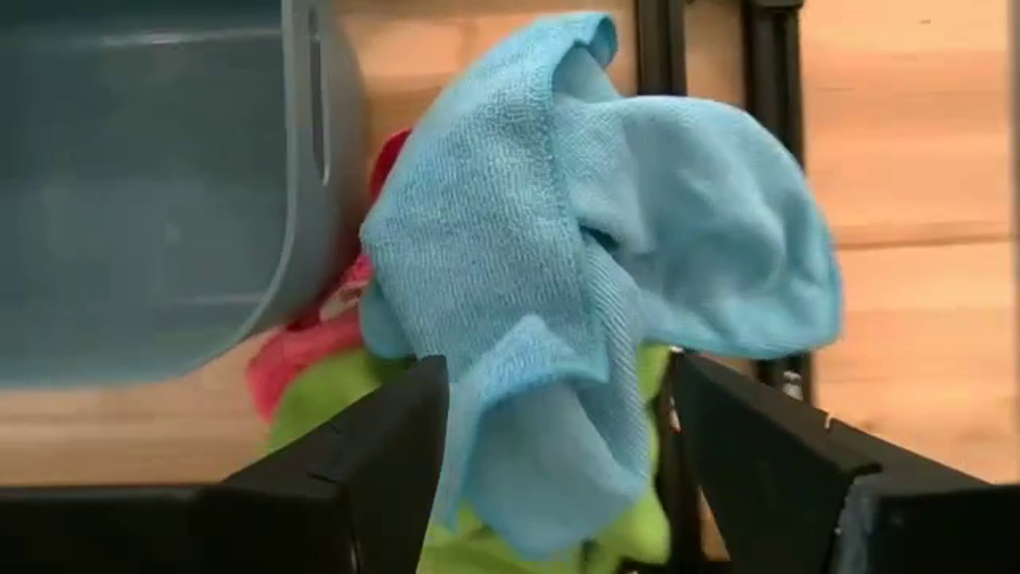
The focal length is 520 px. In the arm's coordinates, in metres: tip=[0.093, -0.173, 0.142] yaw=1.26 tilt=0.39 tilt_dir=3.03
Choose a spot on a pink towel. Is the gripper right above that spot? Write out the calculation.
Pink towel: at (303, 359)
Spot straight below the gripper: (566, 346)
Gap right in the picture ≈ -0.116 m
Gap up in the picture ≈ -0.011 m
Picture right, in the arm's axes = (cos(yaw), sin(yaw)) = (cos(1.26), sin(1.26)) = (0.306, 0.952)
Picture up, in the arm's axes = (-sin(yaw), cos(yaw)) = (-0.952, 0.306)
Move = gap right × picture right + gap up × picture up = -0.116 × (0.306, 0.952) + (-0.011) × (-0.952, 0.306) = (-0.025, -0.114) m
Goal = tip + move = (0.093, -0.173) + (-0.025, -0.114) = (0.068, -0.287) m
Length of the move = √((-0.025)² + (-0.114)²) = 0.117 m
Lined up (within 0.02 m)? 0.117 ≥ 0.02, so no
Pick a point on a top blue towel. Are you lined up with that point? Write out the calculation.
Top blue towel: at (606, 273)
Spot straight below the gripper: (566, 346)
Gap right in the picture ≈ 0.014 m
Gap up in the picture ≈ 0.025 m
Picture right, in the arm's axes = (cos(yaw), sin(yaw)) = (cos(1.26), sin(1.26)) = (0.306, 0.952)
Picture up, in the arm's axes = (-sin(yaw), cos(yaw)) = (-0.952, 0.306)
Move = gap right × picture right + gap up × picture up = 0.014 × (0.306, 0.952) + 0.025 × (-0.952, 0.306) = (-0.020, 0.021) m
Goal = tip + move = (0.093, -0.173) + (-0.020, 0.021) = (0.073, -0.152) m
Length of the move = √((-0.020)² + 0.021²) = 0.029 m
Lined up (within 0.02 m)? 0.029 ≥ 0.02, so no
